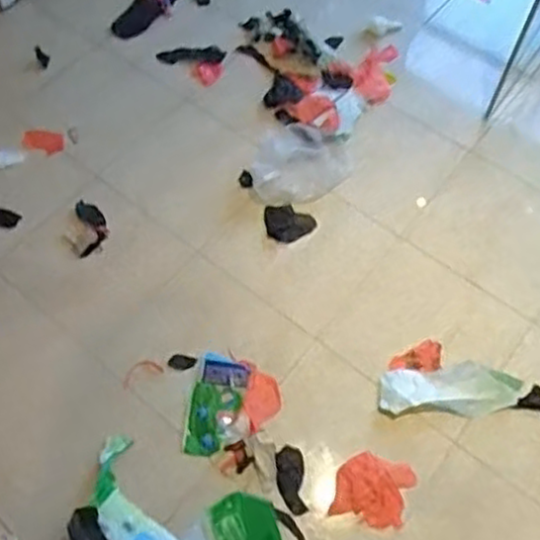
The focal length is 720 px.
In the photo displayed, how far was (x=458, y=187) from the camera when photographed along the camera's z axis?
1.50 meters

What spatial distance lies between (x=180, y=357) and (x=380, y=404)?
36.1 cm

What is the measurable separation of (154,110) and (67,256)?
15.86 inches

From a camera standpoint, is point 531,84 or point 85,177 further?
point 531,84

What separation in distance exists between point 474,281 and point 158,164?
0.68 m

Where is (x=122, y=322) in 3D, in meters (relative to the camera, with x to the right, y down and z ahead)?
(-0.281, 0.097, 1.368)

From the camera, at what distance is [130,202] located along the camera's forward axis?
1.48 m

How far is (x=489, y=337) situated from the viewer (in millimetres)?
1361

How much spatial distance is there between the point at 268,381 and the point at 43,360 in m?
0.41

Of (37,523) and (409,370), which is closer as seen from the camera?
(37,523)

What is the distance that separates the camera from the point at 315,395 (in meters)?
1.32

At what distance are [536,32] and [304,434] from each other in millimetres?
1059

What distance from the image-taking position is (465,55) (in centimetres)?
168.9

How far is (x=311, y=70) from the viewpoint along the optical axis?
5.336ft

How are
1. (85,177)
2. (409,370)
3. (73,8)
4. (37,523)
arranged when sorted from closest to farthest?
(37,523) → (409,370) → (85,177) → (73,8)

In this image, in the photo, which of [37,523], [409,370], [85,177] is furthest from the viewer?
[85,177]

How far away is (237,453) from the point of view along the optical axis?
49.62 inches

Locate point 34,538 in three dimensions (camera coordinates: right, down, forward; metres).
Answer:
(-0.375, 0.420, 1.173)

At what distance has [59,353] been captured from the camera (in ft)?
4.36

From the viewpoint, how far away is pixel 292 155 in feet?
5.00

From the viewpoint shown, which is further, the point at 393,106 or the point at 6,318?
the point at 393,106

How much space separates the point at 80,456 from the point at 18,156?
63.4 cm

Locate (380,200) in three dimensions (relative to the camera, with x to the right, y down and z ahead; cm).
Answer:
(22.5, -14.7, 150.1)
